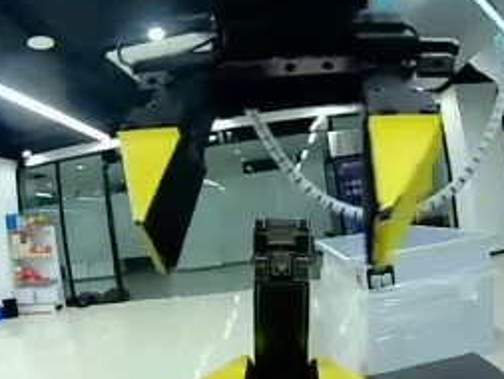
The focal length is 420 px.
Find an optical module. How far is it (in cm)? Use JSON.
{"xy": [283, 286], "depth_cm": 9.9}
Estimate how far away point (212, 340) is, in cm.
347.0
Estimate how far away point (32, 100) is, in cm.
348.6
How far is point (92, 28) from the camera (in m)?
2.952
